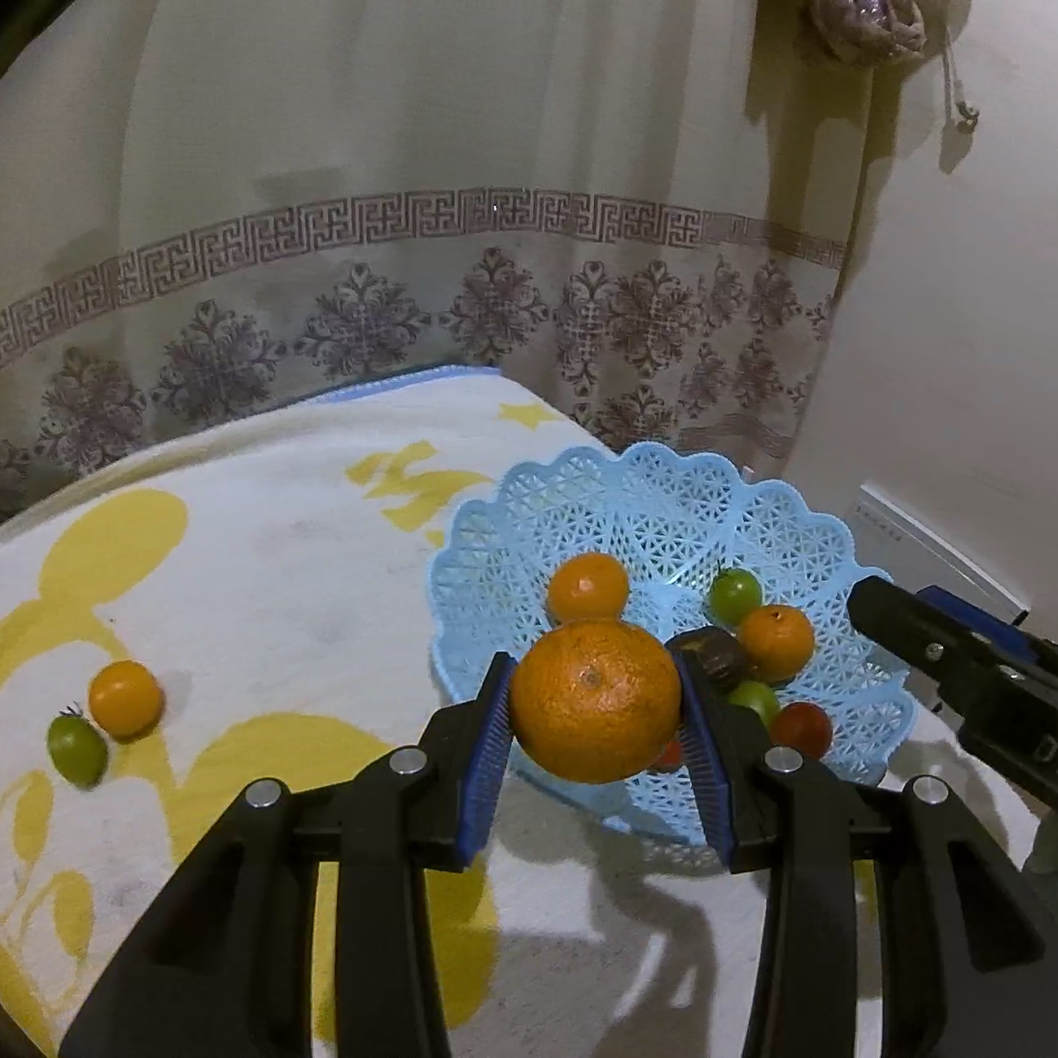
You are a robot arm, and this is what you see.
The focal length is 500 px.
the orange fruit at 598,688 grasp width	3.7 cm
closest between the light blue lattice basket and the orange fruit at 598,688	The orange fruit
